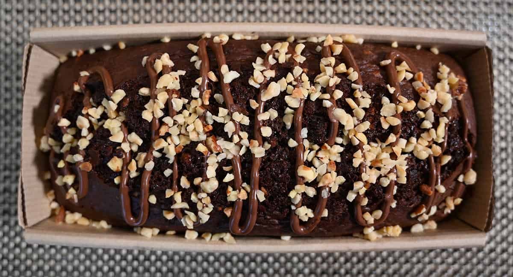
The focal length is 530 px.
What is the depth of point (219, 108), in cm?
21.5
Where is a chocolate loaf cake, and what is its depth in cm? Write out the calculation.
Location: (261, 136)
Edge pixels: (42, 139), (473, 136)
Size in pixels = sqrt((473 - 42)^2 + (139 - 136)^2) = 431 px
True size ≈ 18.2 cm
Distance from the camera = focal length * true size / size in pixels = 530 * 18.2 / 431 = 22.4 cm
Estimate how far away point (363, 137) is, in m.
0.22
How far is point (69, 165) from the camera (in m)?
0.23
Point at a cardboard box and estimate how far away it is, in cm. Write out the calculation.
Location: (97, 37)
Edge pixels: (25, 134), (488, 145)
Size in pixels = sqrt((488 - 25)^2 + (145 - 134)^2) = 463 px
True size ≈ 20.7 cm
Distance from the camera = focal length * true size / size in pixels = 530 * 20.7 / 463 = 23.7 cm
